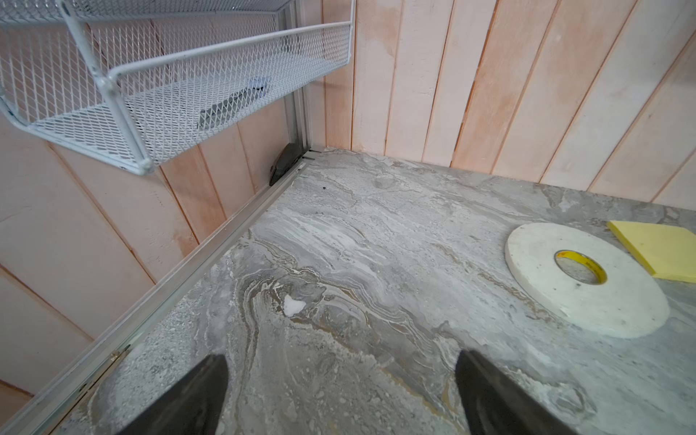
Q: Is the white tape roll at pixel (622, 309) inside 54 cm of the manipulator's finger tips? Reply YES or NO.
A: YES
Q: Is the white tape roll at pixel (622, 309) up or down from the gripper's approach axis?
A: down
